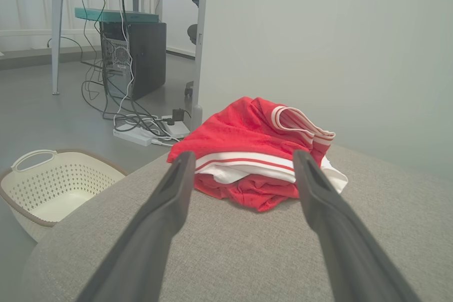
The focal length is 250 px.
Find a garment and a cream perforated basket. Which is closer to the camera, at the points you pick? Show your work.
Garment: at (244, 142), depth ≈ 29.5 cm
Cream perforated basket: at (44, 190), depth ≈ 69.5 cm
Compare the depths: 29.5 < 69.5
Answer: garment
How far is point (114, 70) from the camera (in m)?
1.447
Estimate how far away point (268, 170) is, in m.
0.282
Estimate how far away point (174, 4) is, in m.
2.286
